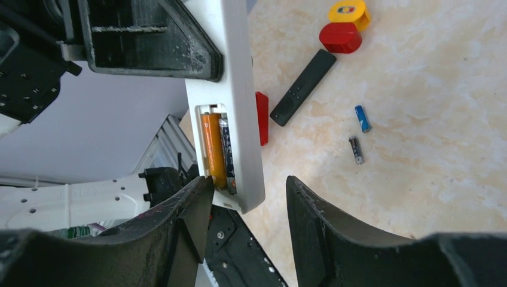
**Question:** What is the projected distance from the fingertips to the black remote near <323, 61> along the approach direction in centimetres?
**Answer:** The black remote near <323, 61>: 31.5 centimeters.

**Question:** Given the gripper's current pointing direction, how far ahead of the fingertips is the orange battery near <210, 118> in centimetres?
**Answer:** 2.2 centimeters more.

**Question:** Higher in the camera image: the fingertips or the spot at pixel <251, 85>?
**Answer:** In the camera image, the spot at pixel <251, 85> appears higher than the fingertips.

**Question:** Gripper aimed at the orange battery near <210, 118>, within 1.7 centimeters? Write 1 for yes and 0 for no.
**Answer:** 0

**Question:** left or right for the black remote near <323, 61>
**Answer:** Going by the photo, right.

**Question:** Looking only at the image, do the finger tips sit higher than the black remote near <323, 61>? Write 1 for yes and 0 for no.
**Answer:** 0.

